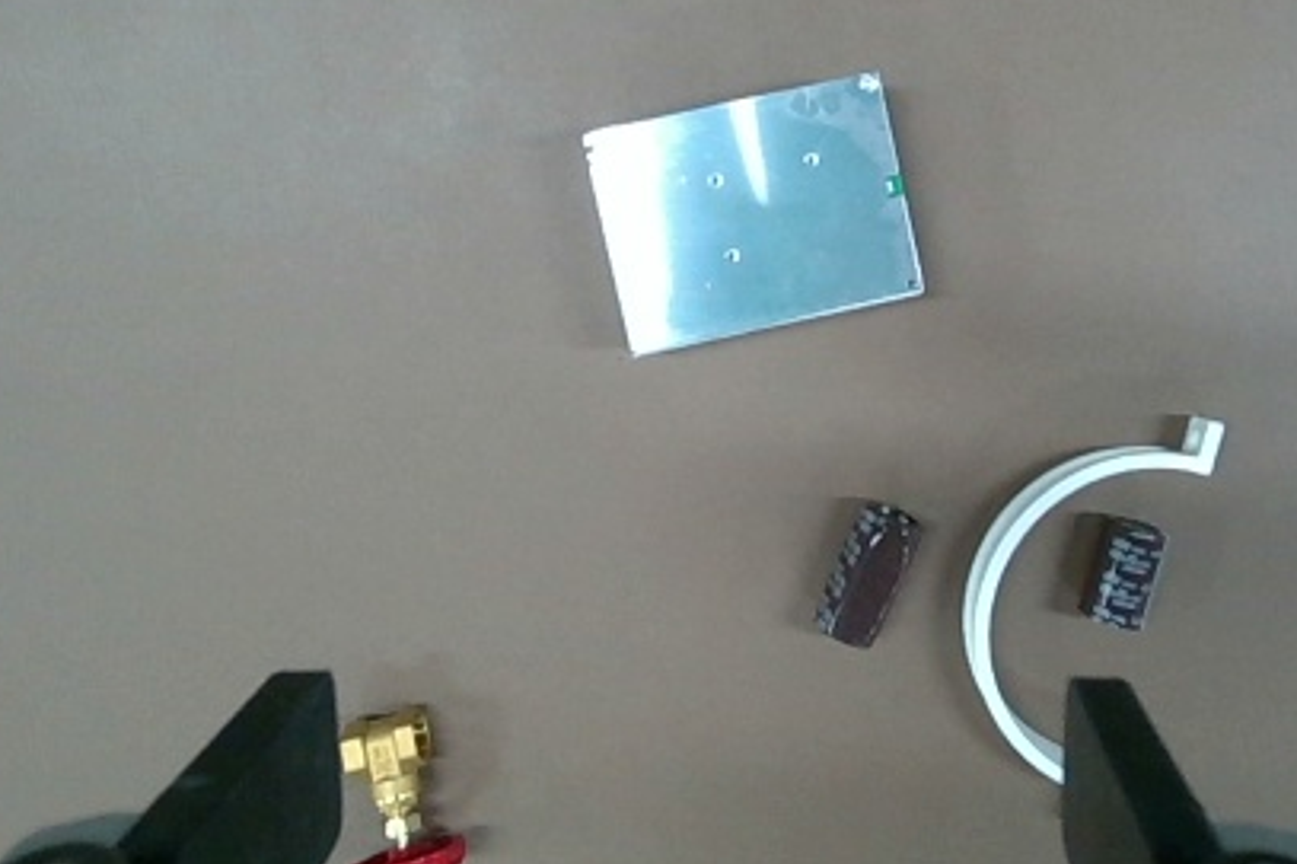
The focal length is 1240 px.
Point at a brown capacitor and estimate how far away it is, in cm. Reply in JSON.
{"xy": [865, 569], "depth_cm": 55.6}
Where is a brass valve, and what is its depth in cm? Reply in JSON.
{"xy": [403, 792], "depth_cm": 55.7}
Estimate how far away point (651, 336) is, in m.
0.53
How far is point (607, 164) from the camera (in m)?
0.53
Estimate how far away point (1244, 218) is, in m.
0.58
